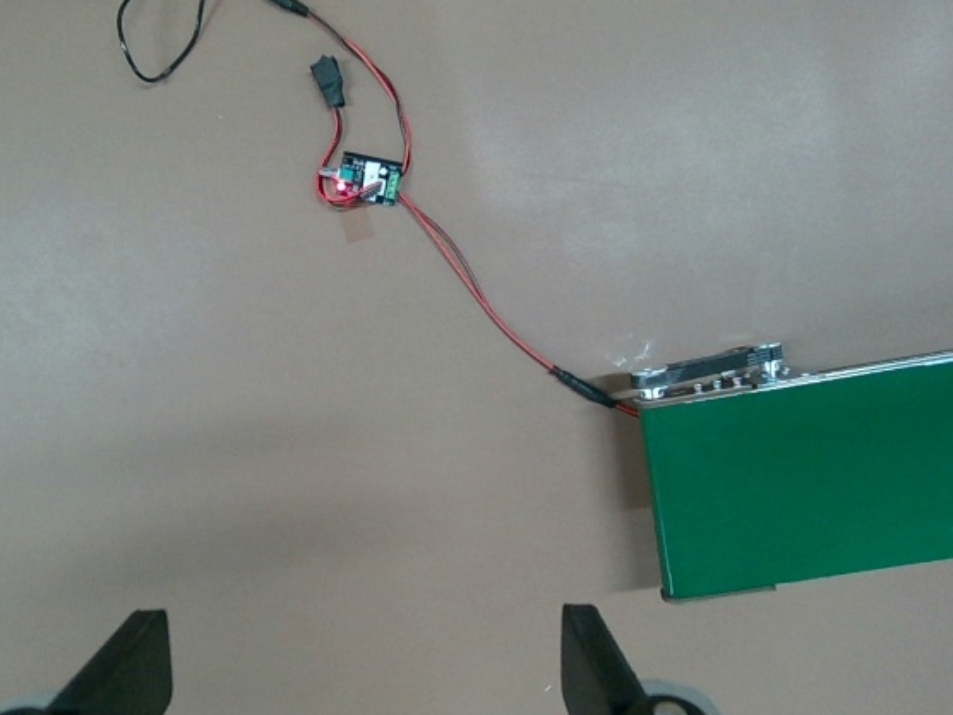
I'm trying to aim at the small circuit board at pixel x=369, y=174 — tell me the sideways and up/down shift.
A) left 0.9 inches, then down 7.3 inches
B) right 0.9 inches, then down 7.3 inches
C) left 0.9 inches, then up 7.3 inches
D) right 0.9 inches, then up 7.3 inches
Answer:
C)
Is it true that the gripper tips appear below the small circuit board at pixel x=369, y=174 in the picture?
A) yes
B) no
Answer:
A)
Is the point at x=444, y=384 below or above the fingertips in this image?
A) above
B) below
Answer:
A)
